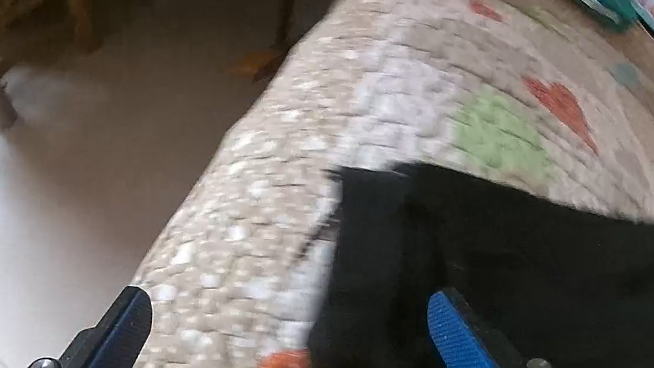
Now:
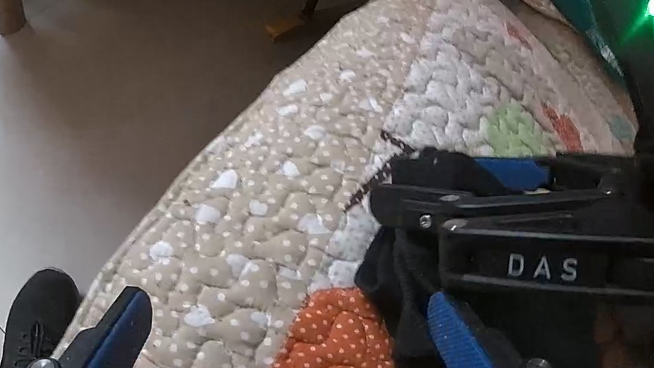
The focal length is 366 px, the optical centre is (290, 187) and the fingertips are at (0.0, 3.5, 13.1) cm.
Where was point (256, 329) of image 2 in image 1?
out of view
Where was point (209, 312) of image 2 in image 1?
out of view
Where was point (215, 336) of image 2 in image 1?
out of view
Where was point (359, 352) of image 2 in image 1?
out of view
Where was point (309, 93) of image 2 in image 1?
[255, 145]
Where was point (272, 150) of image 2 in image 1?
[220, 216]
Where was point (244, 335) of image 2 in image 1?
out of view
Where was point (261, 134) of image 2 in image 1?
[212, 200]
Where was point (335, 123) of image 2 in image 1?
[277, 174]
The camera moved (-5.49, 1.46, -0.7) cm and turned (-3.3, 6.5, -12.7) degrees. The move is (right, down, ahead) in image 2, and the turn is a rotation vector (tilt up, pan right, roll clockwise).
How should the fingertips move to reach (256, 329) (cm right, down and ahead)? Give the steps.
In image 1: out of view, so can't triangulate
Estimated depth ≈ 14.8 cm
Right of the camera ≈ -1.4 cm
Down from the camera ≈ 6.1 cm
Offset = (right, down, depth) - fingertips = (-1.4, 6.1, 14.8) - (0.0, 3.5, 13.1) = (-1.4, 2.6, 1.7) cm
If I closed now, would that point be between the fingertips? no
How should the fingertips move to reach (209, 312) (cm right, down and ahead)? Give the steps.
In image 1: out of view, so can't triangulate
Estimated depth ≈ 15.1 cm
Right of the camera ≈ -3.6 cm
Down from the camera ≈ 5.5 cm
Offset = (right, down, depth) - fingertips = (-3.6, 5.5, 15.1) - (0.0, 3.5, 13.1) = (-3.6, 2.0, 2.0) cm
If I closed now, would that point be between the fingertips? no
